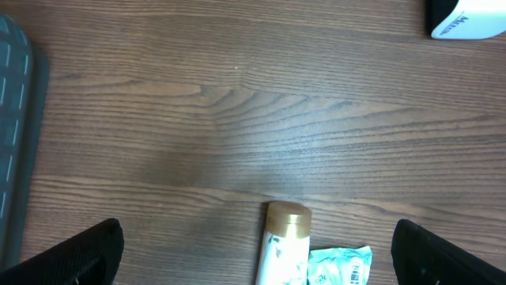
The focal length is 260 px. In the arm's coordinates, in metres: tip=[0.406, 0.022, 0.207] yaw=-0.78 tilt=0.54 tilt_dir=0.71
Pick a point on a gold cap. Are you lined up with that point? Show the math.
Gold cap: at (288, 216)
Where the gripper would land: (245, 186)
Error right in the image ≈ 0.044 m
Error up in the image ≈ -0.026 m
Image right, in the arm's axes = (cos(yaw), sin(yaw)) = (cos(-0.78), sin(-0.78)) = (0.711, -0.703)
Image up, in the arm's axes = (-sin(yaw), cos(yaw)) = (0.703, 0.711)
Move = error right × image right + error up × image up = 0.044 × (0.711, -0.703) + (-0.026) × (0.703, 0.711) = (0.013, -0.049) m
Target = tip + move = (0.406, 0.022) + (0.013, -0.049) = (0.419, -0.027) m
Length of the move = √(0.013² + (-0.049)²) = 0.051 m
Lined up (within 0.02 m)? 0.051 ≥ 0.02, so no
